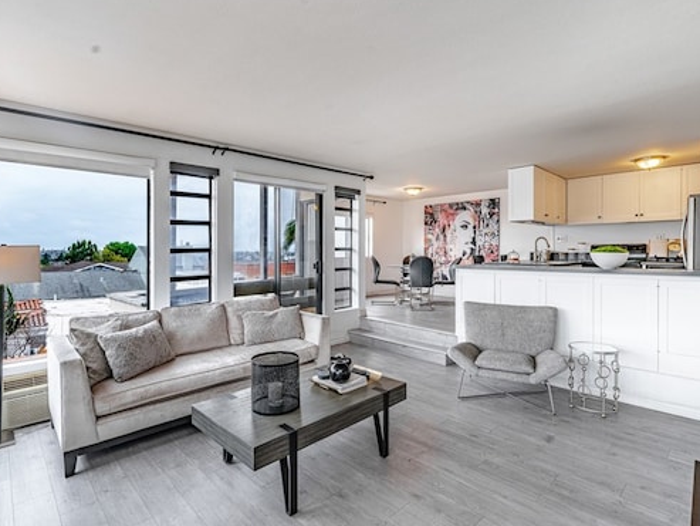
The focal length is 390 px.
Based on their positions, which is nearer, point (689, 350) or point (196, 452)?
point (196, 452)

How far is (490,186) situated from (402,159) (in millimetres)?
2934

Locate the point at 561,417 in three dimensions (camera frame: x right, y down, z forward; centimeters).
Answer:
(176, 128, 330)

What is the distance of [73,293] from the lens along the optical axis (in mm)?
3547

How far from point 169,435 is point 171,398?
0.32m

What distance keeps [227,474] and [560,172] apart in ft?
19.8

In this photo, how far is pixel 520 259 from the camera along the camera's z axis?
24.6 feet

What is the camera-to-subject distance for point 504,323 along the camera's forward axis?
3.95 metres

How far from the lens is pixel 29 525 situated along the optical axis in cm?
197

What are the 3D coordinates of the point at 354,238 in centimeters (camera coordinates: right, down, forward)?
(6, -39, 614)

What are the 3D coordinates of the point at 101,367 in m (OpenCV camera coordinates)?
(-1.77, 0.74, 2.76)

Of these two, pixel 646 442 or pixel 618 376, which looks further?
pixel 618 376

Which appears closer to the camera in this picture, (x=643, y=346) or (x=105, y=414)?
(x=105, y=414)

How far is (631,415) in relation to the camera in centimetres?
335

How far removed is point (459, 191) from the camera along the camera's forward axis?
7.95 meters

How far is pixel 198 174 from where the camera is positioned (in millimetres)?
4237

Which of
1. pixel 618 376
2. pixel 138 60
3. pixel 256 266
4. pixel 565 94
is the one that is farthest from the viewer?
pixel 256 266

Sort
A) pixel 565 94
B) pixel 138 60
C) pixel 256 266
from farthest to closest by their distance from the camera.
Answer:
pixel 256 266
pixel 565 94
pixel 138 60

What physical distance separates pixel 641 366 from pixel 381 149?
3.38 metres

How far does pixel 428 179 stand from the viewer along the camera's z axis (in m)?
6.67

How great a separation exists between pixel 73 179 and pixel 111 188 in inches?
12.2

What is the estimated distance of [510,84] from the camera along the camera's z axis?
2.84 metres

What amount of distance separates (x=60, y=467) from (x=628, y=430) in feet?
13.3
